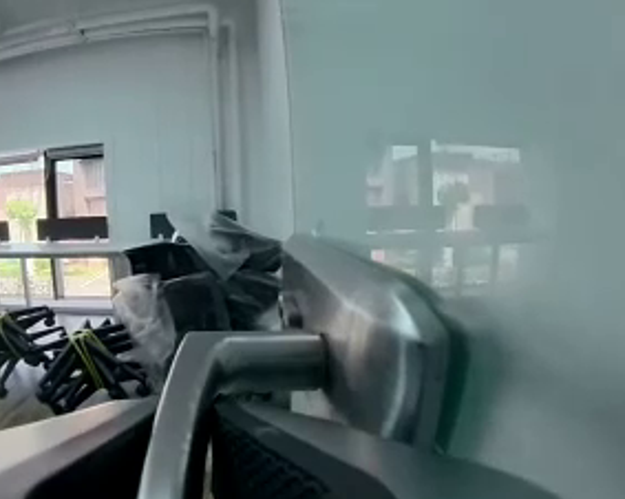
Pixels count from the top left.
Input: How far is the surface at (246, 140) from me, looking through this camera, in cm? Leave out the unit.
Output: 298.9
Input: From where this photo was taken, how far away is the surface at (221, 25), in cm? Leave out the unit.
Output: 285.6
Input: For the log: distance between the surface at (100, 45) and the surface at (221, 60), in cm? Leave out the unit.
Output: 134.0
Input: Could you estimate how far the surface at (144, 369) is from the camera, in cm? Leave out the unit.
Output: 144.7
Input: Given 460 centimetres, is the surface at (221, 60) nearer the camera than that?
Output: yep
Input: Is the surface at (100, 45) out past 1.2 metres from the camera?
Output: yep
